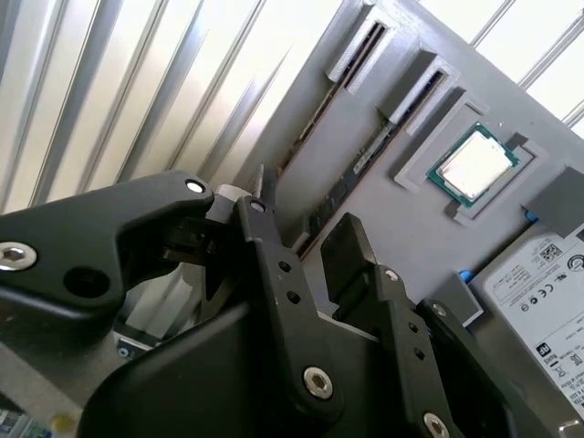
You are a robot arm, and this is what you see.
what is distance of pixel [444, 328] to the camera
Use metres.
0.108 metres

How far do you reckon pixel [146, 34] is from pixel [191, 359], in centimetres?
17.6 centimetres

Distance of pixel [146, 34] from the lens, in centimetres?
18.1 centimetres

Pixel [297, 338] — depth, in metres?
0.069 metres

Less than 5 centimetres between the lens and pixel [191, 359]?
nope

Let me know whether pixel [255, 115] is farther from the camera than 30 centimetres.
nope

